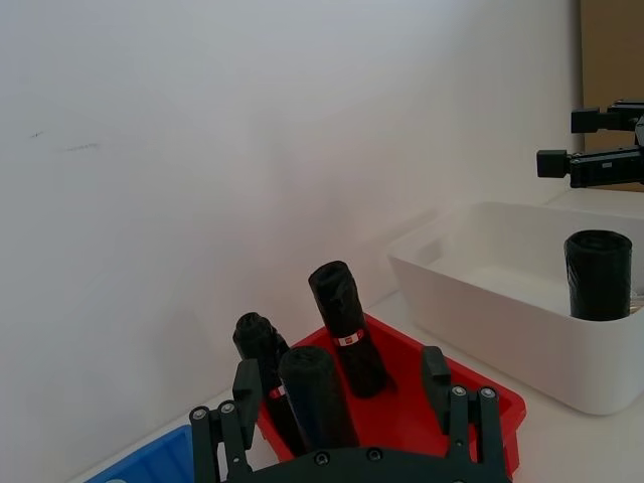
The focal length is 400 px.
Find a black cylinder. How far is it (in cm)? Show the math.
Pixel: (309, 374)
Edge pixels: (292, 409), (342, 391)
Size in pixels = √((342 − 292)² + (409 − 391)²) = 53 px
Real size ≈ 3.8 cm
Distance = focal length × real size ÷ size in pixels = 400 × 3.8 ÷ 53 = 28.7 cm
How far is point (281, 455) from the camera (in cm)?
33.5
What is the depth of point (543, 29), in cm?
71.3
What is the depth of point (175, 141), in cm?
45.8
